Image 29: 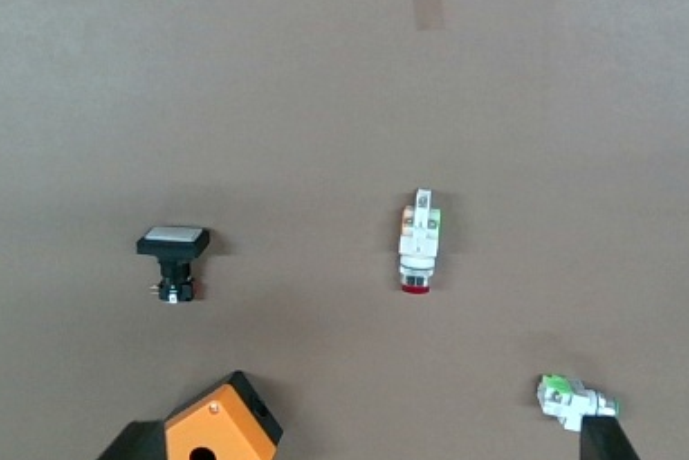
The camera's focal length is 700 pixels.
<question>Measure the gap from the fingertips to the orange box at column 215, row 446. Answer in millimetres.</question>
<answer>Something like 437 mm.</answer>
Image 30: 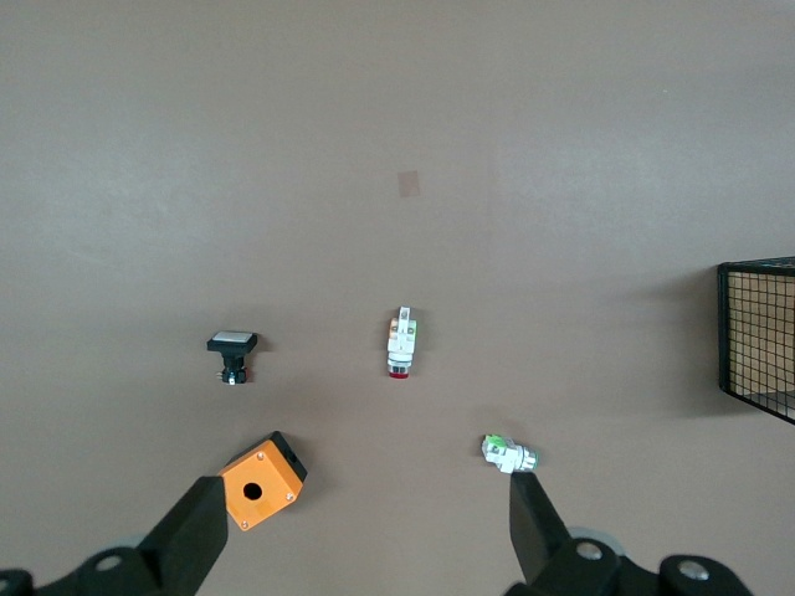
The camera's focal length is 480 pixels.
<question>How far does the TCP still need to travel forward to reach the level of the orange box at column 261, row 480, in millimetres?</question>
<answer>368 mm in the pointing direction.</answer>
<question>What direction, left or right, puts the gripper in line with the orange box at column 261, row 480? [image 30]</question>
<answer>For the orange box at column 261, row 480, it's left.</answer>
